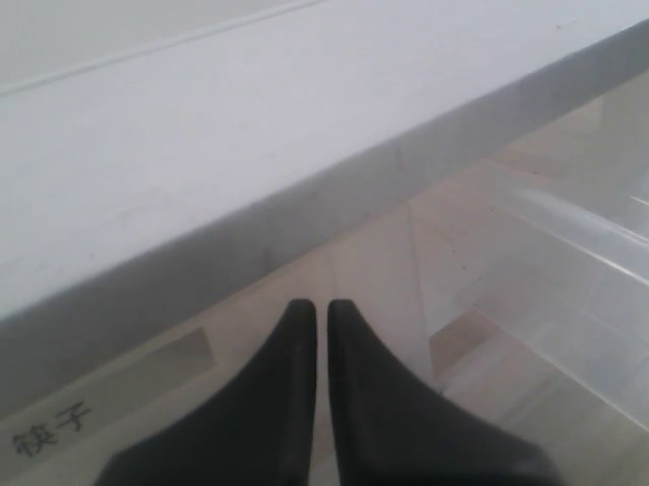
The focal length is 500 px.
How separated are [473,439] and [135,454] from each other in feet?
0.12

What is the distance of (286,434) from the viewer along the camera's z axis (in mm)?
61

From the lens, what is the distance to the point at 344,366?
85 mm

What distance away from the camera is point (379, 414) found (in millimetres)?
66

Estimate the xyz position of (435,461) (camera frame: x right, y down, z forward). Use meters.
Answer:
(0.012, 0.025, 0.052)

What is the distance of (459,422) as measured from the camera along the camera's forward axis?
0.06 metres

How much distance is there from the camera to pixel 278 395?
7.4 centimetres

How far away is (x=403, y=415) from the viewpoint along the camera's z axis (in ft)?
0.21

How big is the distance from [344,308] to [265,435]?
5.0cm

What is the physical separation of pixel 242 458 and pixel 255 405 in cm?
1.6

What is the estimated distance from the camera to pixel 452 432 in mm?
60

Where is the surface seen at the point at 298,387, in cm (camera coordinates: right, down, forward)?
(-0.4, 2.7, 8.1)

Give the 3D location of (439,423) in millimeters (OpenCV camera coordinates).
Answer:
(15, 26, 63)

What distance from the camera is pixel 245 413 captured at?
2.69 inches

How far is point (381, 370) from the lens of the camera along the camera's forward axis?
81 mm
